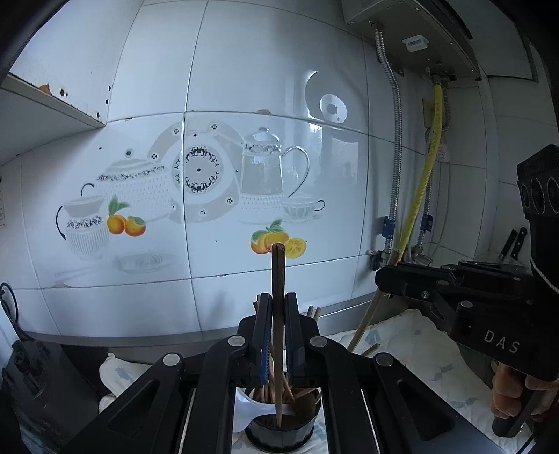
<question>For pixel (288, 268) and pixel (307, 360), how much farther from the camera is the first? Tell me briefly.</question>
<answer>About 0.299 metres further away.</answer>
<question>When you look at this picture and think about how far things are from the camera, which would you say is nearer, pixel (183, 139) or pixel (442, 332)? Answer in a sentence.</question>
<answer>Pixel (183, 139) is nearer.</answer>
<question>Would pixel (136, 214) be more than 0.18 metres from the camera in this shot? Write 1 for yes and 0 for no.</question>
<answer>1</answer>
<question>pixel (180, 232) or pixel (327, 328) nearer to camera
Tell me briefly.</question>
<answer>Closer: pixel (180, 232)</answer>
